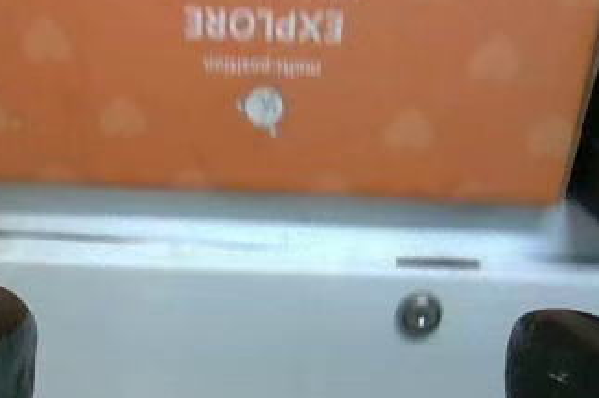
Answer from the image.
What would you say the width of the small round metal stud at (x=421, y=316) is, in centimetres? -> ~2.2 centimetres.
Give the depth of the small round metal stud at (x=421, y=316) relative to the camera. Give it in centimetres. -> ~35.4 centimetres.
